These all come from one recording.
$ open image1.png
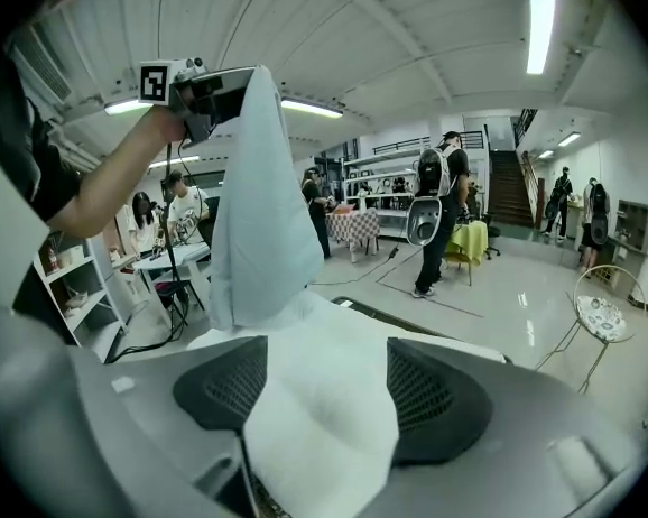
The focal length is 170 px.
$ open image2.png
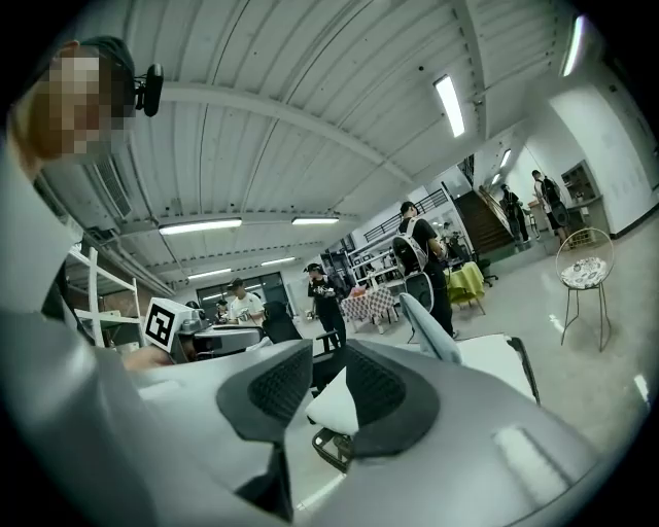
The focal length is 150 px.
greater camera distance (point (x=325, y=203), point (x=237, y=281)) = point (x=325, y=203)
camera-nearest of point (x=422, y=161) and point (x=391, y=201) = point (x=422, y=161)
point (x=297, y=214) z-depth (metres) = 3.36
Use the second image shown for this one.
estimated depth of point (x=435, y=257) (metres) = 1.47
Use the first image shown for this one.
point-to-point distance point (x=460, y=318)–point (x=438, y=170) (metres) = 1.31
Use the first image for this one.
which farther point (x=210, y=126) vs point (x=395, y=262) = point (x=395, y=262)
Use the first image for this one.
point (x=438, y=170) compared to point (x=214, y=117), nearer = point (x=214, y=117)
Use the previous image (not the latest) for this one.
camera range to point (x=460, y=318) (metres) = 1.21
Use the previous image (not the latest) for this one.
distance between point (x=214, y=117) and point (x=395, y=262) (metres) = 2.65
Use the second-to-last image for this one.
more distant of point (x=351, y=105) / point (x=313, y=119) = point (x=313, y=119)
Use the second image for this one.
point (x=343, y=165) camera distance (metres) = 2.35
